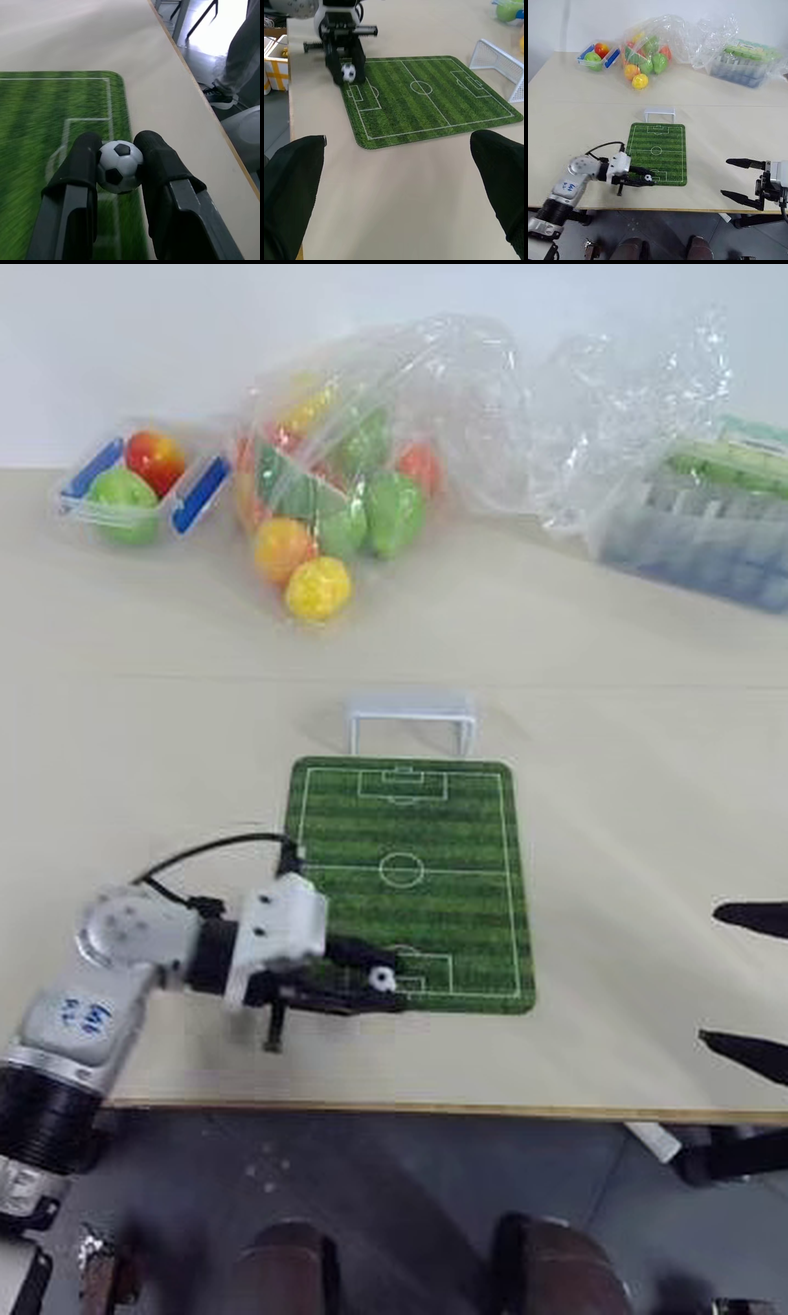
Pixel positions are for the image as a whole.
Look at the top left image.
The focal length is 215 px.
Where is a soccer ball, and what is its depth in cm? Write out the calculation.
Location: (118, 165)
Edge pixels: (117, 193), (122, 140)
Apparent size = √((122 − 117)² + (193 − 140)²) = 53 px
True size ≈ 2.1 cm
Distance from the camera = focal length × true size / apparent size = 215 × 2.1 / 53 = 8.5 cm
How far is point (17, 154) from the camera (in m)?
0.137
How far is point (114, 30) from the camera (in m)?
0.273
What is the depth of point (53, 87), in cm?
18.8
